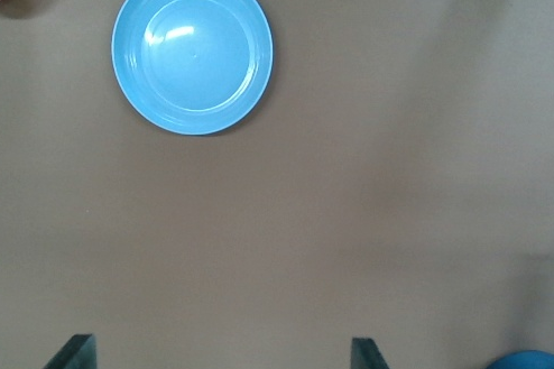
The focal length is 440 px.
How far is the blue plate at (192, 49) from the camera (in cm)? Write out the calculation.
Physical span ~ 20.1 cm
Edge pixels: (111, 50), (273, 50)
Apparent span = 273 - 111 = 162 px
Depth = focal length * physical span / apparent span = 440 * 20.1 / 162 = 54.6 cm
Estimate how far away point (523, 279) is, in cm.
59.7
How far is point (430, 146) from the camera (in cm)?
56.3
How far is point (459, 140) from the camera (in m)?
0.559
